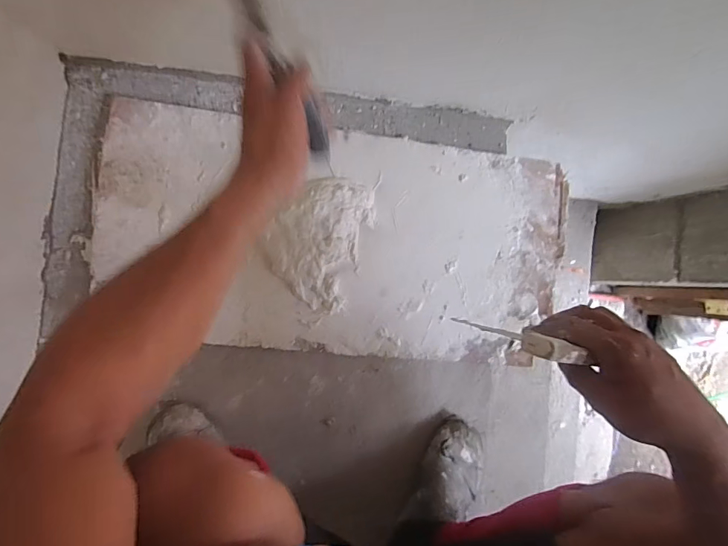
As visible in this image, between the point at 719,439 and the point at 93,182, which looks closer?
the point at 719,439

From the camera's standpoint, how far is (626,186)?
1099 mm

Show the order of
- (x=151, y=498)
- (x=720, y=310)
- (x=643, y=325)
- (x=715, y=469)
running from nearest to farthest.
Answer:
(x=151, y=498), (x=715, y=469), (x=720, y=310), (x=643, y=325)

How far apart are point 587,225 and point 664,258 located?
235mm

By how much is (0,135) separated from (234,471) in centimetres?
51.2

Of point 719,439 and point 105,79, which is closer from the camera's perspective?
point 719,439

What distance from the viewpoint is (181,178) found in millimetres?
665

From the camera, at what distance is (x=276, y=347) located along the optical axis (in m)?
0.675

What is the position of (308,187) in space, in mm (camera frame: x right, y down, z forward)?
(-87, -136, 671)

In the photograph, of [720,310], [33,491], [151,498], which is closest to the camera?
[33,491]

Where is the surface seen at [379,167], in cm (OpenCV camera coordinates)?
(2.7, -17.4, 69.5)

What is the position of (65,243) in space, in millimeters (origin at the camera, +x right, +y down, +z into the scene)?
(-454, -45, 663)

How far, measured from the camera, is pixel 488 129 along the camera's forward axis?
0.733 m

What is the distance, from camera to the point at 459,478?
2.218ft

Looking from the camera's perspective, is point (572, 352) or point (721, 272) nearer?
point (572, 352)

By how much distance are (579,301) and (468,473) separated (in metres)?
0.784

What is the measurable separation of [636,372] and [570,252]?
41.26 inches

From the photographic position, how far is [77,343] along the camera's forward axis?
288 mm

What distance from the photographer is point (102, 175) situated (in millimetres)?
647

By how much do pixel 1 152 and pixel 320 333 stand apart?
466 mm

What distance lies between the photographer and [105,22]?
2.019ft

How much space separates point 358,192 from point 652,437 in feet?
1.627

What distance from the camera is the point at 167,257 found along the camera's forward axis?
1.066ft
